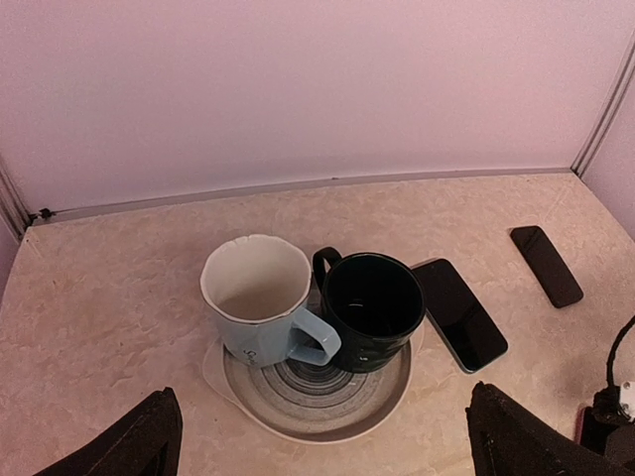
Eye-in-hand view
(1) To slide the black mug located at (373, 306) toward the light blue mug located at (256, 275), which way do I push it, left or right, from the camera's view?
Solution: left
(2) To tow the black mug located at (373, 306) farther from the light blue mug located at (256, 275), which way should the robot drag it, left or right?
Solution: right
